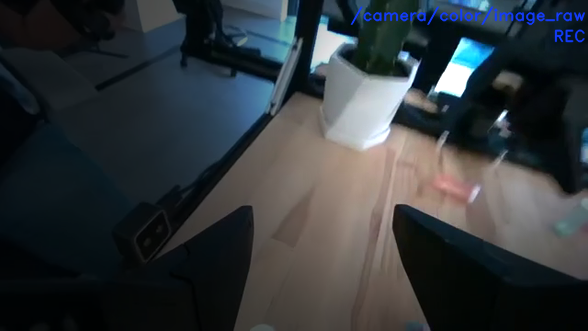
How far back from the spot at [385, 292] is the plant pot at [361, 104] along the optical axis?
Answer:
Estimated 4.7 in.
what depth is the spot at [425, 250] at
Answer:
Approximately 3.3 in.
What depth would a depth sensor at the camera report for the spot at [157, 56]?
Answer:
Close to 92.3 in.
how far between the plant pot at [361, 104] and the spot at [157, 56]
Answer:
approx 93.8 in
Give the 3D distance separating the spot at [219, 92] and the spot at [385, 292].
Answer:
Roughly 78.9 in in a straight line.
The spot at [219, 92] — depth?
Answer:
I'd say 82.8 in.
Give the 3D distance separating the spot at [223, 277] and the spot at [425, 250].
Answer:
I'd say 2.2 in.
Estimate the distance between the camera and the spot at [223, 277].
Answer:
2.9 in.
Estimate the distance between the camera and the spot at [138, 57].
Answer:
Maybe 89.8 in.
